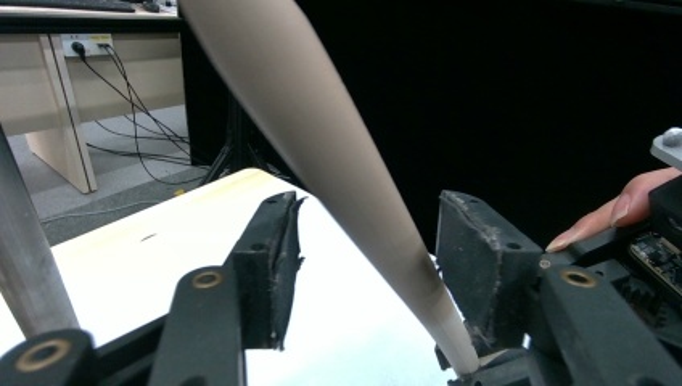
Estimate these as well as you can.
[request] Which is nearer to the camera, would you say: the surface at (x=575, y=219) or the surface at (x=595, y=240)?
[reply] the surface at (x=595, y=240)
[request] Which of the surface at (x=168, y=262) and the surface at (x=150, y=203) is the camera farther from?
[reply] the surface at (x=150, y=203)
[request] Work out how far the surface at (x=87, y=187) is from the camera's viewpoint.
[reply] ~156.8 centimeters
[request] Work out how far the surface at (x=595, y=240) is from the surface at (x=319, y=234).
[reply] ~38.2 centimeters
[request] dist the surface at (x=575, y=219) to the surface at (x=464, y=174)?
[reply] ~31.5 centimeters
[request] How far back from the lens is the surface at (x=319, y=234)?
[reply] ~51.2 centimeters
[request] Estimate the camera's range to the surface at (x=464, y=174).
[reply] ~107.4 centimeters
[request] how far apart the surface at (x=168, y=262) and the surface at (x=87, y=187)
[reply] ~148.4 centimeters
